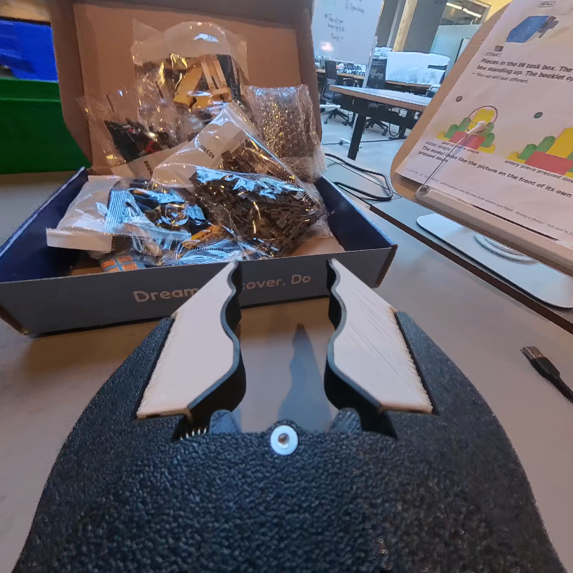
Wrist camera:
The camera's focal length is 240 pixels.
Not the pixel distance, the real one: how far is the open blue cardboard box seen at [93, 297] from the grey table seen at [471, 325]? Give it in millimetres. Reply in plain English.
Around 345mm, point to point.
What is the depth value of the open blue cardboard box seen at [93, 297]? Give it in millimetres. Reply in plain English.
Depth: 180mm.
What is the distance between the camera and the green bin seen at [31, 130]? Give it in millimetres. Reply in plain English.
About 372mm.
Between the surface at [497, 82] and the surface at [14, 144], which is at greater depth? Reply in plain English.
The surface at [14, 144] sits farther back.
Which is the more faraway one, the printed sheet seen at [496, 139] or the surface at [30, 354]? Reply in plain English.
It would be the printed sheet seen at [496, 139].
